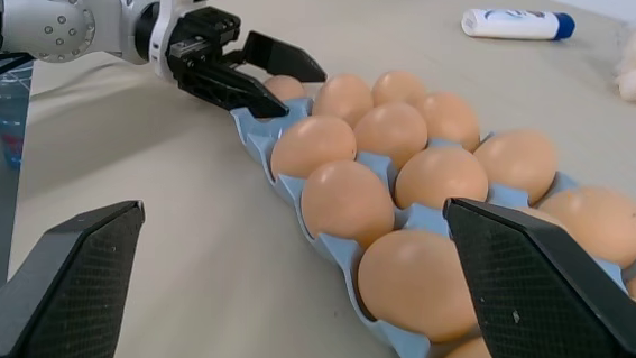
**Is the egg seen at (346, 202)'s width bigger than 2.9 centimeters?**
Yes.

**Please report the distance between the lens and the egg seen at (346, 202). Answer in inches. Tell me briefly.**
Relative to the camera, the egg seen at (346, 202) sits at a depth of 8 inches.

